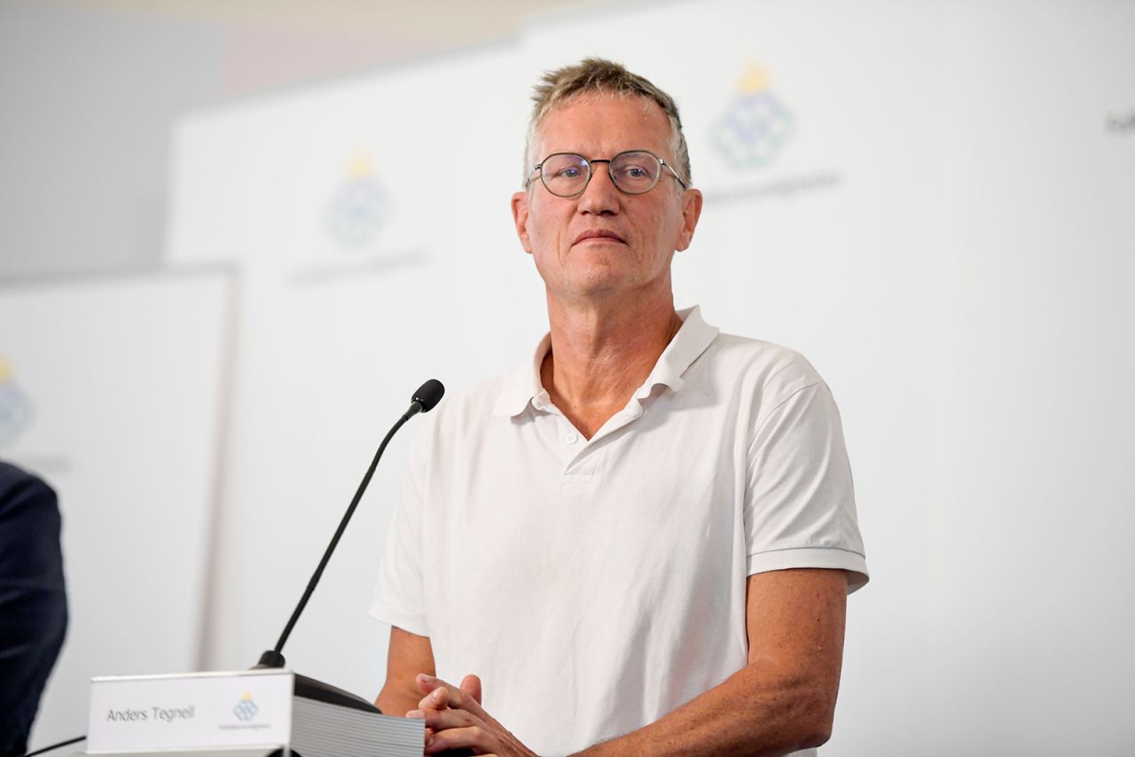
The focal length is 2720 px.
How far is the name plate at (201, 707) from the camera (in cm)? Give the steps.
Edge pixels: (88, 718), (292, 709)
Actual size parallel to the image plane ~ 14.9 cm
Size in pixels = sqrt((292 - 88)**2 + (718 - 709)**2) = 204 px
Depth = focal length * actual size / size in pixels = 2720 * 14.9 / 204 = 198.7 cm
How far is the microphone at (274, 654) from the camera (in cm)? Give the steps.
Edge pixels: (428, 379), (359, 709)
Actual size parallel to the image plane ~ 26.6 cm
Size in pixels = sqrt((428 - 359)**2 + (709 - 379)**2) = 337 px
Depth = focal length * actual size / size in pixels = 2720 * 26.6 / 337 = 214.7 cm
